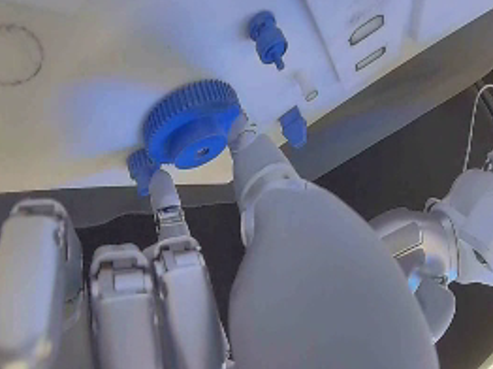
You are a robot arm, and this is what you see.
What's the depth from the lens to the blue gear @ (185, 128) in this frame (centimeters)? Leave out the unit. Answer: 13.2
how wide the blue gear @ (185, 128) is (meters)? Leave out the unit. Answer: 0.056
